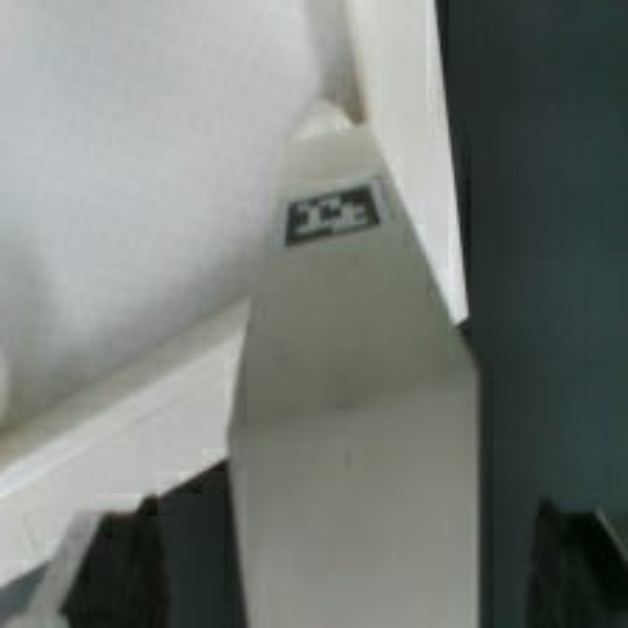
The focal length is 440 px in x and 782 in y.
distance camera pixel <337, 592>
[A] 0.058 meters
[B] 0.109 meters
A
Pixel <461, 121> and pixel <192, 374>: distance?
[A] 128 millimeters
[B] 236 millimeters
A
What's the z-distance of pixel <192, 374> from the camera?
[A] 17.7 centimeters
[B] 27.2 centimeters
A
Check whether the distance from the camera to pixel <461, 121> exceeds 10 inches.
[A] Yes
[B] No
B
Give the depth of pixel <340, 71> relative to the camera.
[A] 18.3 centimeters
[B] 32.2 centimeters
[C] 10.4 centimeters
A
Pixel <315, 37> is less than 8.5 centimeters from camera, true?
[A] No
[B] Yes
A
